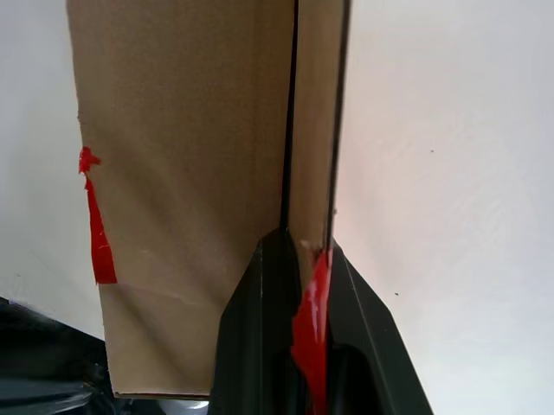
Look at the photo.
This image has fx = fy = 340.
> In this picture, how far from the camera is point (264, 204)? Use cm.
Along the camera's viewing axis, point (264, 204) is 9.6 cm out.
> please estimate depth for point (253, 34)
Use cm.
Point (253, 34) lies at roughly 8.7 cm from the camera.
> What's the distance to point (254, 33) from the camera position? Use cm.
Looking through the camera, point (254, 33) is about 8.7 cm away.
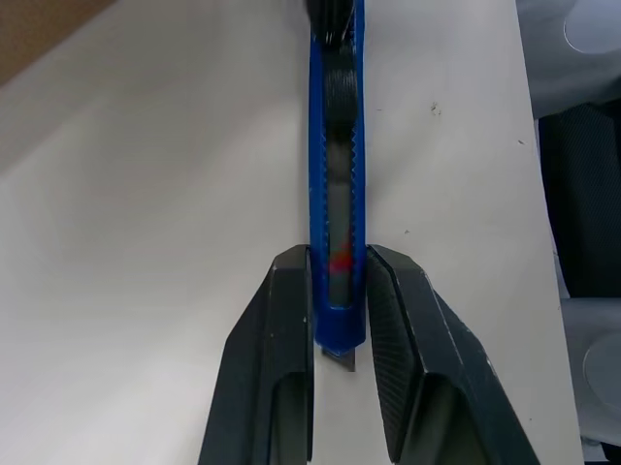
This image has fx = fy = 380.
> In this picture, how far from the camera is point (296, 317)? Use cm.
Along the camera's viewing axis, point (296, 317) is 6.8 cm out.
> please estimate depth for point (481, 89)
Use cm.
Point (481, 89) lies at roughly 12.8 cm from the camera.
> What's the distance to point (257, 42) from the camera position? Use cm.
Looking through the camera, point (257, 42) is about 12.3 cm away.
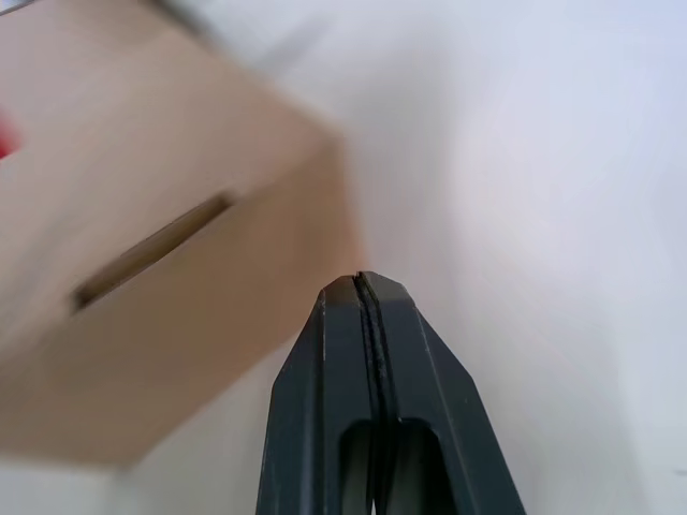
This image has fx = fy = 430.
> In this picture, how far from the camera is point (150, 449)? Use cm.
Along the camera's viewing axis, point (150, 449) is 10.5 cm out.
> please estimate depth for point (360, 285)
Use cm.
Point (360, 285) lies at roughly 8.4 cm from the camera.
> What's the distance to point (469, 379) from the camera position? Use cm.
Looking through the camera, point (469, 379) is about 6.5 cm away.
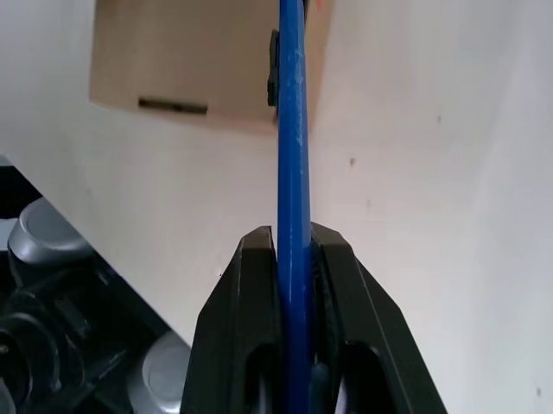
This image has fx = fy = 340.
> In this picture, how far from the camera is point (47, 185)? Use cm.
Along the camera's viewing axis, point (47, 185) is 26.8 cm out.
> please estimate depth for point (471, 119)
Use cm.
Point (471, 119) lies at roughly 16.6 cm from the camera.
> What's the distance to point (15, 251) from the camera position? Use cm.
Looking through the camera, point (15, 251) is about 37.8 cm away.
